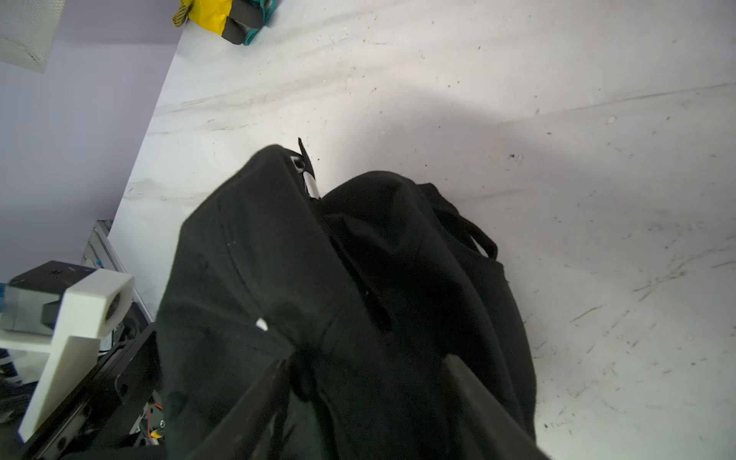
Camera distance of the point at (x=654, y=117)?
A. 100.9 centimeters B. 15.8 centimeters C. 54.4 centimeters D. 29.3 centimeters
B.

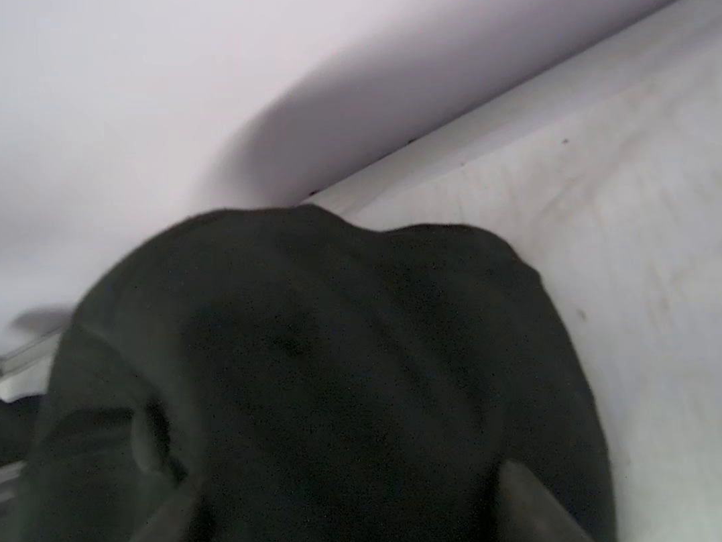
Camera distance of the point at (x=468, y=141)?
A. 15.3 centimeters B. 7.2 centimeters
A.

